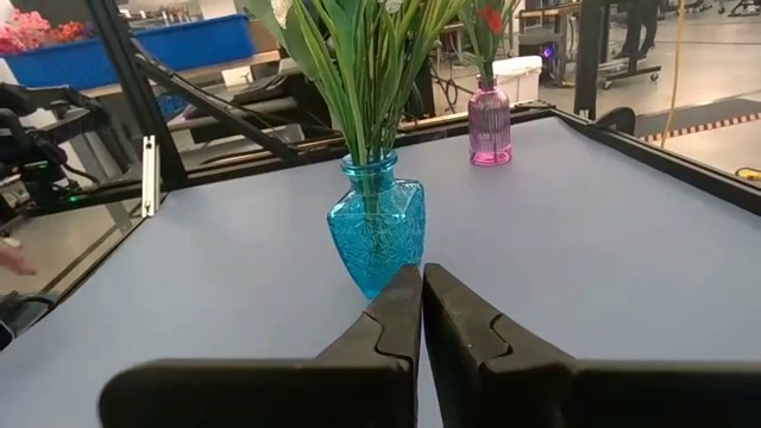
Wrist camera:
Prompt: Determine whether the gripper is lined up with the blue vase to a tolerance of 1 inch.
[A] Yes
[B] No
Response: B

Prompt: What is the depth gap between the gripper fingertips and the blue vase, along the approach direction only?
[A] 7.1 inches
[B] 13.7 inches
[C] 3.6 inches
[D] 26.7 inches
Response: A

